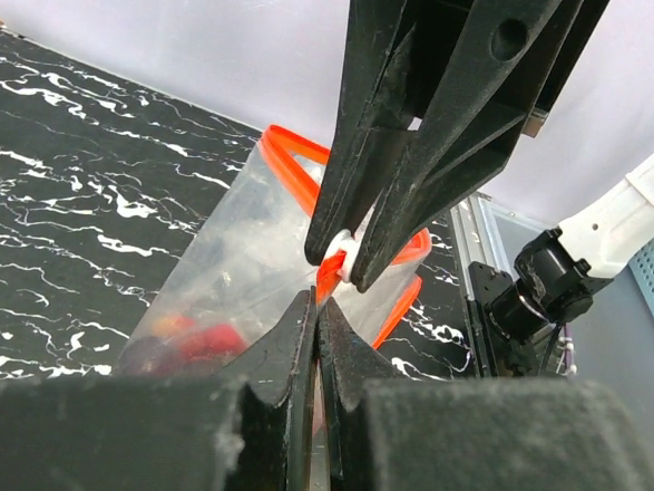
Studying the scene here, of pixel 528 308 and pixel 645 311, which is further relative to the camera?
pixel 645 311

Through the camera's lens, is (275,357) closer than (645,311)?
Yes

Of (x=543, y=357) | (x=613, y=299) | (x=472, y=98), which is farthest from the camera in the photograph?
(x=613, y=299)

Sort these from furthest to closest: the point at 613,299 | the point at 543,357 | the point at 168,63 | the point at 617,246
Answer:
the point at 613,299
the point at 168,63
the point at 543,357
the point at 617,246

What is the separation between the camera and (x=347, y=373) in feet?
0.268

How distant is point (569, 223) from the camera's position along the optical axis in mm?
459

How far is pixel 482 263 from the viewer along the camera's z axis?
651mm

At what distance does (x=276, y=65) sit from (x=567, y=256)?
0.460 m

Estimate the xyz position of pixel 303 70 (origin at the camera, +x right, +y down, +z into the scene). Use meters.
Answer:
(-0.034, -0.254, 0.638)

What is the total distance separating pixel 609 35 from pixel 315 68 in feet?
1.318

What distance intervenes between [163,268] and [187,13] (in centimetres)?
38.2

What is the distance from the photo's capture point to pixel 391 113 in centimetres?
14.2

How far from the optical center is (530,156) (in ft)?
2.375

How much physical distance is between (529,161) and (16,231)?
71.9 centimetres

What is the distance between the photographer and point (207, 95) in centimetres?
66.6

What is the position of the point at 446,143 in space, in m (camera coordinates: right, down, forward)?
(0.032, -0.028, 0.119)

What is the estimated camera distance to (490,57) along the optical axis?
0.109 m

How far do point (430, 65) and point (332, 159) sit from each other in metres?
0.050

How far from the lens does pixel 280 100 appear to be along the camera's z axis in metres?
0.671

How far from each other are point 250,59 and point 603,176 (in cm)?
61.0

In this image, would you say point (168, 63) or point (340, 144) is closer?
point (340, 144)

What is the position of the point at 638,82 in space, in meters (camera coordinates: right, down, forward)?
(0.450, -0.236, 0.631)

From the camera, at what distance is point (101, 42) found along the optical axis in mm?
632
